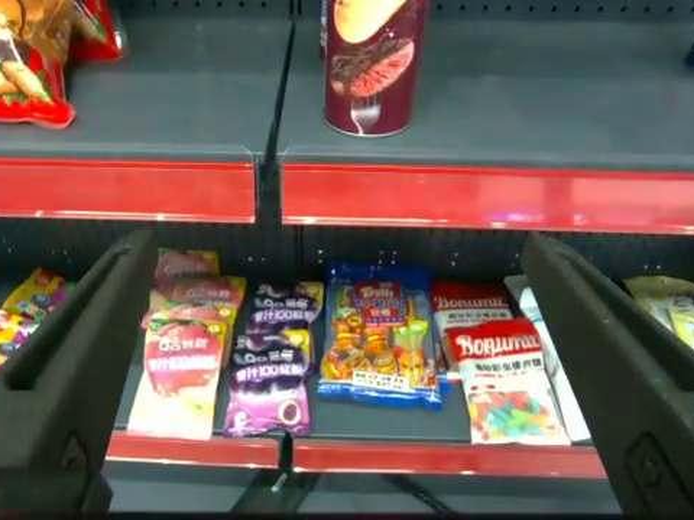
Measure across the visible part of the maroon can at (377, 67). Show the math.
Physical size ≈ 6.0 cm
Edges: (326, 67), (417, 67)
Apparent size = 417 − 326 = 91 px
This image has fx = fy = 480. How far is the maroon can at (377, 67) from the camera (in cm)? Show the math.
Depth = focal length × physical size / apparent size = 480 × 6.0 / 91 = 31.6 cm
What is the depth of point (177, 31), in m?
0.500
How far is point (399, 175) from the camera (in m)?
0.310
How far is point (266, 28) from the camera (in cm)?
50.5
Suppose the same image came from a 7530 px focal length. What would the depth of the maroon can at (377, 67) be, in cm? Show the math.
Depth = focal length × physical size / apparent size = 7530 × 6.0 / 91 = 496.5 cm
